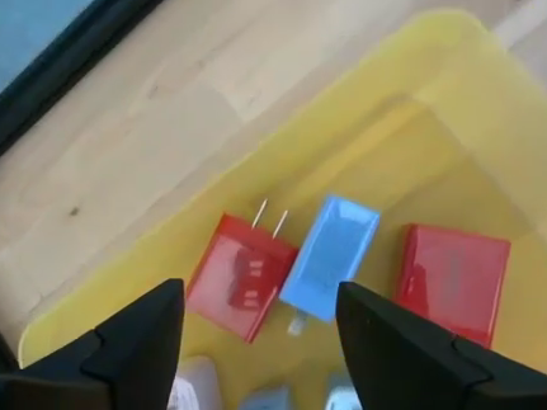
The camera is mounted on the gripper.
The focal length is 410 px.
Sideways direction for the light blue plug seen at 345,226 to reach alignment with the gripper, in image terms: left.
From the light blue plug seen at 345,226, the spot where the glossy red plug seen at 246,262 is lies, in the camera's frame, 4 cm to the left, 2 cm down and 3 cm forward.
